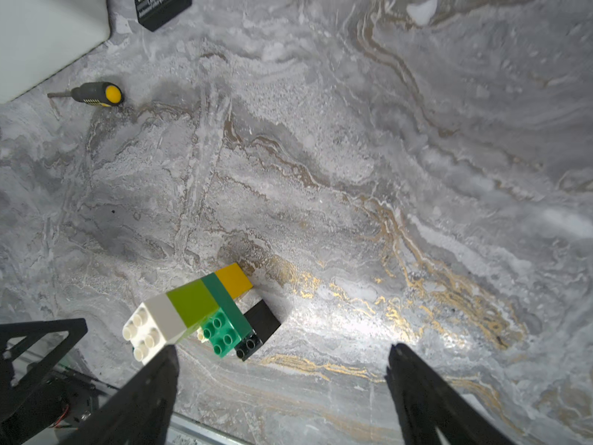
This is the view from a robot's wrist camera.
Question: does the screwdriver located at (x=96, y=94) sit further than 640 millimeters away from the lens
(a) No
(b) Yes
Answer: (a)

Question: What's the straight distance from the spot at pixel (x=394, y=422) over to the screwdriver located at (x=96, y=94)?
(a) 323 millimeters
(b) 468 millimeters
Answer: (b)

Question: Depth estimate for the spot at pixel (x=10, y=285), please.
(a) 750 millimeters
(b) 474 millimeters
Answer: (b)

